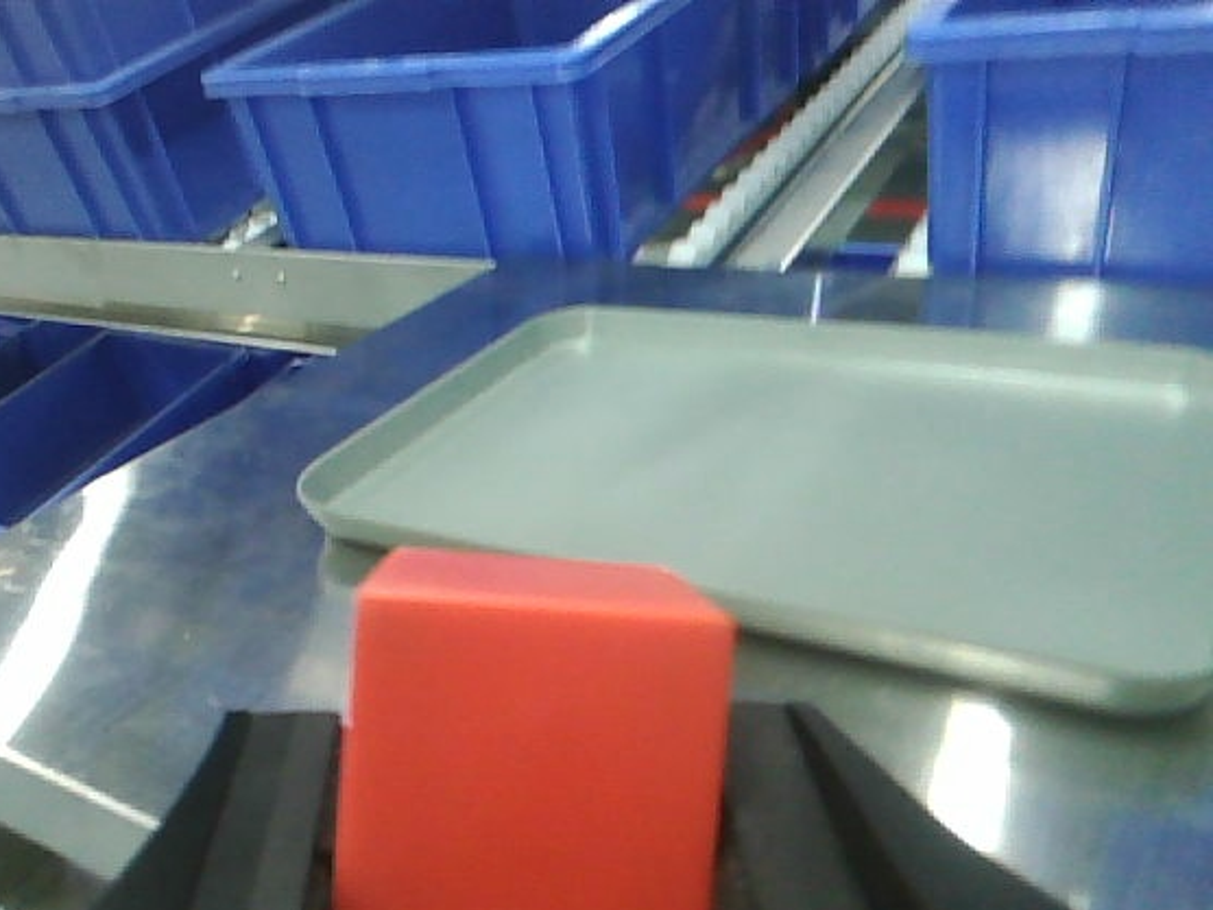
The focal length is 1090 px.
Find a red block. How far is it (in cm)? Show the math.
Location: (531, 758)
Edge pixels: (342, 752), (721, 784)
Size in the image = √((721 − 342)² + (784 − 752)²) = 380 px
Real size ≈ 3.3 cm
Depth = focal length × real size ÷ size in the image = 1090 × 3.3 ÷ 380 = 9.5 cm
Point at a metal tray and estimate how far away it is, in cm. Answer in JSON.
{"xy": [978, 507], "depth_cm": 38.7}
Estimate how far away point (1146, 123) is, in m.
0.52
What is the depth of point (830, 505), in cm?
40.0
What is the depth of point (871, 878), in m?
0.09
